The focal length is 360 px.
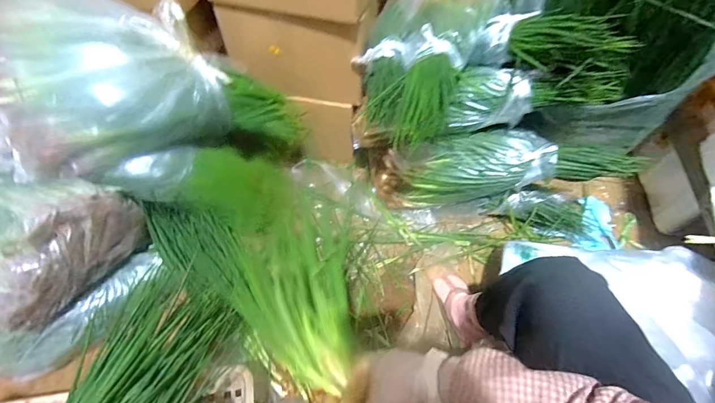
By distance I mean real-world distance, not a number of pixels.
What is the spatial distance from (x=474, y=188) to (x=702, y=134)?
518mm

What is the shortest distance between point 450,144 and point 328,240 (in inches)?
15.92

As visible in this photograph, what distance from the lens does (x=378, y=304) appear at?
847mm

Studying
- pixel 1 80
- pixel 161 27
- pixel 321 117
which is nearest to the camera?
pixel 1 80

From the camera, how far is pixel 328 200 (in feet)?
3.391

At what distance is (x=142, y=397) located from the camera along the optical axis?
495 millimetres

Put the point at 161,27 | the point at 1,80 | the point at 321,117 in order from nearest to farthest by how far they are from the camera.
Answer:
the point at 1,80 < the point at 161,27 < the point at 321,117

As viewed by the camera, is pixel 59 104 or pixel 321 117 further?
pixel 321 117

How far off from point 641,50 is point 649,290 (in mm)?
499

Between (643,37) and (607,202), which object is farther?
(607,202)

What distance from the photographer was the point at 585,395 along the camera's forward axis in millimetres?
302

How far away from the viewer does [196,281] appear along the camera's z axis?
0.816 meters

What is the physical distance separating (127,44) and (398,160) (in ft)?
2.011

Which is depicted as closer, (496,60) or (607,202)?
(496,60)

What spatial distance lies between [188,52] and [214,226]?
38.4cm

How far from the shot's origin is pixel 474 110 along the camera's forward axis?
77.5cm

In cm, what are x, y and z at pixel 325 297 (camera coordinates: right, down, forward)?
(-4.1, 12.3, 45.5)

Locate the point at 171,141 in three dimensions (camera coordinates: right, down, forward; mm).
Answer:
(-400, -128, 765)

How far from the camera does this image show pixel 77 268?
0.689 metres

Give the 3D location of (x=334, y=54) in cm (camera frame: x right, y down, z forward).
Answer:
(-6.0, -38.6, 93.5)

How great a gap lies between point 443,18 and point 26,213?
2.844ft

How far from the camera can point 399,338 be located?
76.7cm

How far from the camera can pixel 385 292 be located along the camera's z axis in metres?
0.870
